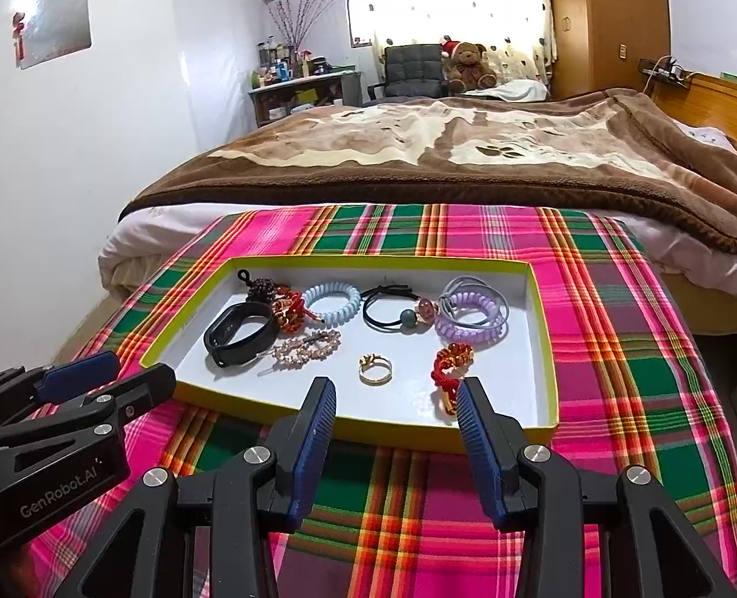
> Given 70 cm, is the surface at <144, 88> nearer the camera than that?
no
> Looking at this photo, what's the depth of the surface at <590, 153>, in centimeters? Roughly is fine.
Depth: 84 cm.
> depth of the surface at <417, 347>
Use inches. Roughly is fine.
It's about 10 in away.
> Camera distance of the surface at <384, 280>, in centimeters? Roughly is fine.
Roughly 30 cm from the viewpoint.
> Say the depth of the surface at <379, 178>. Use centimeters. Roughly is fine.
About 57 cm from the camera.
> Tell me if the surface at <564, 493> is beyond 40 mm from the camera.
yes
